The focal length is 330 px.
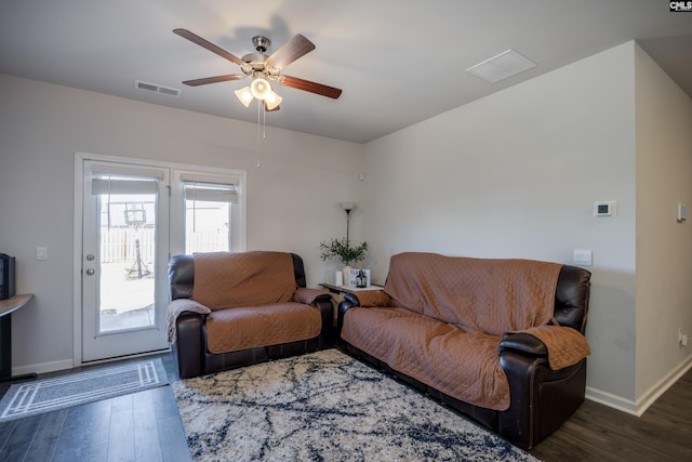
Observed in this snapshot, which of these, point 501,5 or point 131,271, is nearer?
point 501,5

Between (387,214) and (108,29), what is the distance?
3.39 m

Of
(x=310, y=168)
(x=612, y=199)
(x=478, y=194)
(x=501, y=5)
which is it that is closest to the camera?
(x=501, y=5)

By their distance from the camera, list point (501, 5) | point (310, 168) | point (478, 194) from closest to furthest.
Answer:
1. point (501, 5)
2. point (478, 194)
3. point (310, 168)

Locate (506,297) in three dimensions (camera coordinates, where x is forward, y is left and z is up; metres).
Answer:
(2.68, -1.31, -0.54)

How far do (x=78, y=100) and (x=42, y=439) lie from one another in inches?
115

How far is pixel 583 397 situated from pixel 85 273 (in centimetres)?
453

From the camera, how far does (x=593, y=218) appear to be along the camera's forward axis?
254 cm

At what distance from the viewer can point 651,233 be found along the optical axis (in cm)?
253

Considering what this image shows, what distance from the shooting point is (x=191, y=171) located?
3.79 m

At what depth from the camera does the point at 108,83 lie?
10.1ft

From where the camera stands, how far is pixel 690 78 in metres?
2.87

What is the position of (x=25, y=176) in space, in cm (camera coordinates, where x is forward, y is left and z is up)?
(302, 295, 50)

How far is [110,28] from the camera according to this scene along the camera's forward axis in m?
2.24

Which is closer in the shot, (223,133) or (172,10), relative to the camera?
(172,10)

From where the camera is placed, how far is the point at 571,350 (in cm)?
211

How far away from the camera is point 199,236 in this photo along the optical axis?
3.86m

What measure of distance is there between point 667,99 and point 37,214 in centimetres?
573

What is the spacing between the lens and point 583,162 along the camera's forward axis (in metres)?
2.61

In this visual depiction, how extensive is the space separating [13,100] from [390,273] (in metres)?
4.00

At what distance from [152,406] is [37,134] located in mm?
2703

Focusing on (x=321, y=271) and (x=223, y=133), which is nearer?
(x=223, y=133)

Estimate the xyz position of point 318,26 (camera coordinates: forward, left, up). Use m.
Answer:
(2.20, 0.18, 1.37)
